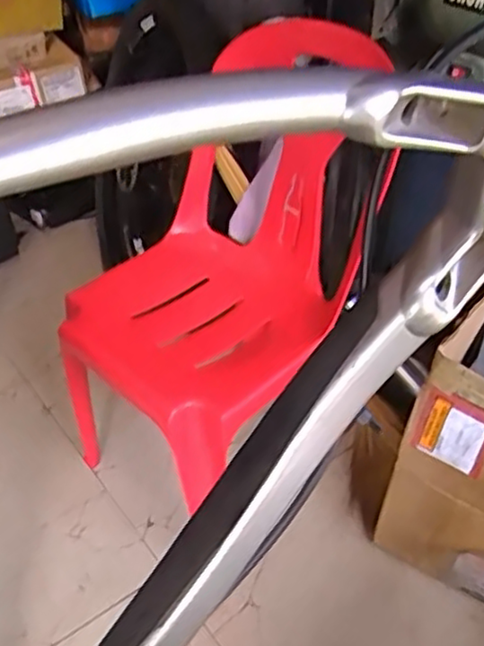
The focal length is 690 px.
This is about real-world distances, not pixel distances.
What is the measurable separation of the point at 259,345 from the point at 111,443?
0.458 m

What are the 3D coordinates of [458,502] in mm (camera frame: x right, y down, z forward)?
(328, 272, 1010)

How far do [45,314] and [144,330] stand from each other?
0.702m

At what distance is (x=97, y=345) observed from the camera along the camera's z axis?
3.415ft

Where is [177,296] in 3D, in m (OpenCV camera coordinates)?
(-0.108, -0.043, 1.166)

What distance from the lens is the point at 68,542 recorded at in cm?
126.4

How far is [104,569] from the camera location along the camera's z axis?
1.225m

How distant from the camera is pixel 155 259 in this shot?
1.214 metres

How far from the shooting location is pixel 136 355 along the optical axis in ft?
3.421

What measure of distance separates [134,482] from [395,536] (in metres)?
0.520

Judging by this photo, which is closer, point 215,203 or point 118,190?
point 215,203

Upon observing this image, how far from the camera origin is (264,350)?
1086 millimetres

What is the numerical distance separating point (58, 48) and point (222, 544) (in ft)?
5.649

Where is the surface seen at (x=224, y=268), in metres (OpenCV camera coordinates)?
(-0.030, -0.094, 1.195)

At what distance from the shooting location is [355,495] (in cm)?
129.9

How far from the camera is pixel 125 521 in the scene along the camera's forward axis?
1309mm

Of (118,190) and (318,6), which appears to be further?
(118,190)

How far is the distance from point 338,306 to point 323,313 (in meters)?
0.027

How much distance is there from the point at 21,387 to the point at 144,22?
32.90 inches

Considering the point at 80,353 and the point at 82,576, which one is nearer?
the point at 80,353

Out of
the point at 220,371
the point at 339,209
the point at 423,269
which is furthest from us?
the point at 339,209

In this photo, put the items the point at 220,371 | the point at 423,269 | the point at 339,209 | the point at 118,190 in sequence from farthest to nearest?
1. the point at 118,190
2. the point at 339,209
3. the point at 220,371
4. the point at 423,269

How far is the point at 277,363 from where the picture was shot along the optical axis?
1068 millimetres
